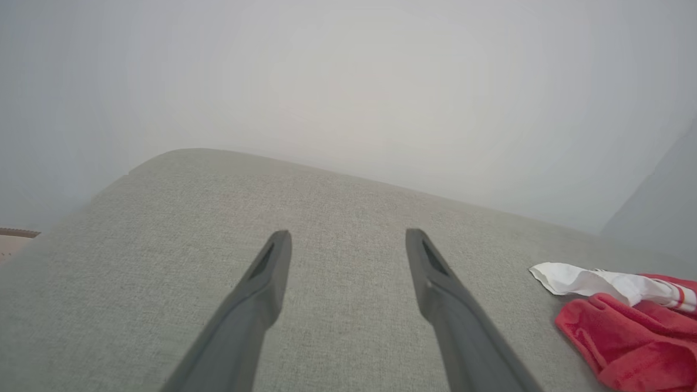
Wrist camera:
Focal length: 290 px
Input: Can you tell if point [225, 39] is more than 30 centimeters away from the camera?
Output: Yes.
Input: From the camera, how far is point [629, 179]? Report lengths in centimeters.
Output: 65.2 centimeters.
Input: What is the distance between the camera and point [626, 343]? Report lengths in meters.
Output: 0.236 meters.
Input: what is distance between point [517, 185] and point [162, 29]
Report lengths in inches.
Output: 31.3 inches.
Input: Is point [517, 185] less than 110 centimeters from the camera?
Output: Yes.
